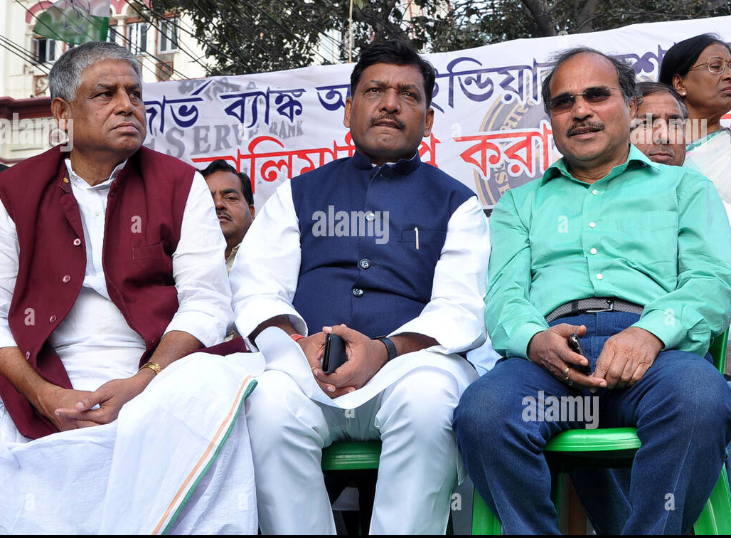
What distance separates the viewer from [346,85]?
20.7ft

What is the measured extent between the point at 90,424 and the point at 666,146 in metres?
2.57

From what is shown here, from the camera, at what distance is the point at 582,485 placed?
3.13m

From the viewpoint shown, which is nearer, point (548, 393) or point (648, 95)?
point (548, 393)

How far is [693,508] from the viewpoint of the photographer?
2.57 metres

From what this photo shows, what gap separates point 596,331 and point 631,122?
1163 mm

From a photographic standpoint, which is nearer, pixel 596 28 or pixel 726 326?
pixel 726 326

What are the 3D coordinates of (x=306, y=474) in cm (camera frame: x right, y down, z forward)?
(-16, 57, 271)

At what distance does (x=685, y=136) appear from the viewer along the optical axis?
4266 mm

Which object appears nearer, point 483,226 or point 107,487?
point 107,487

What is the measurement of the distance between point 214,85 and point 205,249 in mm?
3650

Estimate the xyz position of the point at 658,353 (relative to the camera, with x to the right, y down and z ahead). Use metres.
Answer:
(0.82, 0.23, 2.75)

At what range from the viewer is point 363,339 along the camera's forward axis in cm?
290

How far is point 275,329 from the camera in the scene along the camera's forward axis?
2881 mm

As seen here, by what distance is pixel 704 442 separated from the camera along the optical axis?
2.51m

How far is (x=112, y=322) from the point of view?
3133 mm

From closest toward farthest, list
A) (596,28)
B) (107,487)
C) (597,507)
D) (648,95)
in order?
(107,487)
(597,507)
(648,95)
(596,28)

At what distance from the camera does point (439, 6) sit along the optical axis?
12168 mm

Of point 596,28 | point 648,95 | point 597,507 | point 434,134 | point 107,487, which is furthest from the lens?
point 596,28

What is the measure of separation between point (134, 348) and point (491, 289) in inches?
45.5

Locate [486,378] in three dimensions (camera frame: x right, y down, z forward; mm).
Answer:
(340, 308, 2765)

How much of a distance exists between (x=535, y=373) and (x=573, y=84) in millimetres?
1078

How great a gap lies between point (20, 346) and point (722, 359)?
2.15 metres
